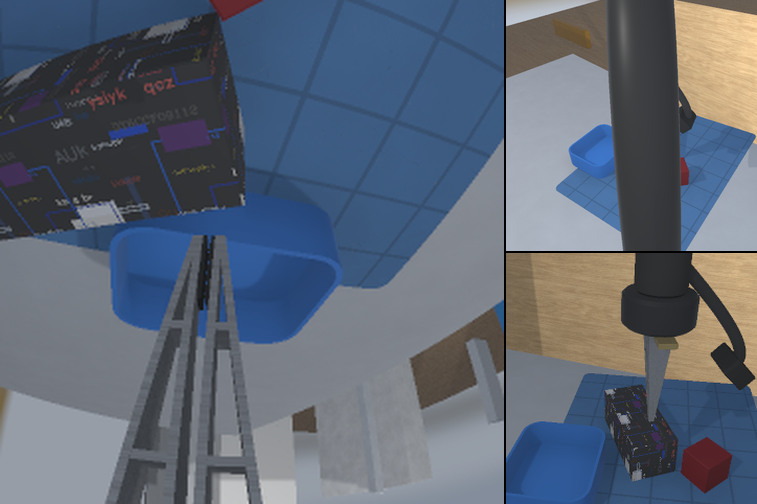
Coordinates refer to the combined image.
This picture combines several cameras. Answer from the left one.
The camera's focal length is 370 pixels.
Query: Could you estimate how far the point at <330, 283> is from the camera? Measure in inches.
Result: Around 9.1 inches.
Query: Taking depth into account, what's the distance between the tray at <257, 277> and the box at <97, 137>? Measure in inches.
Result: I get 7.5 inches.
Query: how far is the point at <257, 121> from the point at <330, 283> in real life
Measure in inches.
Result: 4.4 inches or so.
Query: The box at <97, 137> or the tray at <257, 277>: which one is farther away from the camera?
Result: The tray is the farther one.
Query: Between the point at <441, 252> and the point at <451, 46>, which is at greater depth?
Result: That would be the point at <441, 252>.
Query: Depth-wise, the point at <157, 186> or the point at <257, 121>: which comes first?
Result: Should be the point at <157, 186>.
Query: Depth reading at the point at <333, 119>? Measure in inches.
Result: I'd estimate 7.2 inches.
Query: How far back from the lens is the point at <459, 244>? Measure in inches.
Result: The point at <459, 244> sits about 10.6 inches away.
